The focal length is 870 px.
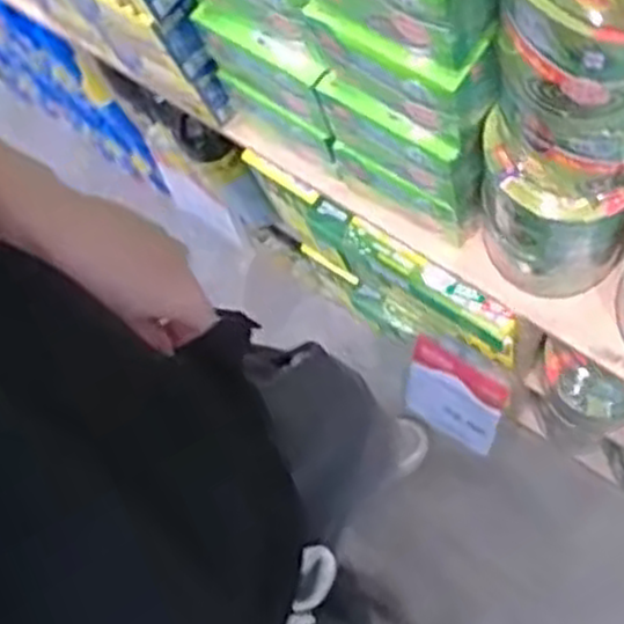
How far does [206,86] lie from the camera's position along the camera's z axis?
882 millimetres

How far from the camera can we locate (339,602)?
46.61 inches

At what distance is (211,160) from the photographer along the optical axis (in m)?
1.023

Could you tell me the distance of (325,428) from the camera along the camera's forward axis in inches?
28.82

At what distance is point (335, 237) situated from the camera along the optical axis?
0.966m

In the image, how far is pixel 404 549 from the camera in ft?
5.204

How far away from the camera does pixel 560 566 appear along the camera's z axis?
146.3 centimetres

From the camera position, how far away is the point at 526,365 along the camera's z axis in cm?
109.7

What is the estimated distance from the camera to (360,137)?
755 millimetres

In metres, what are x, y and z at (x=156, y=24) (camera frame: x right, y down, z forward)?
(-0.133, -0.249, 0.755)

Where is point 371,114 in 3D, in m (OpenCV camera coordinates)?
(0.048, -0.163, 0.703)
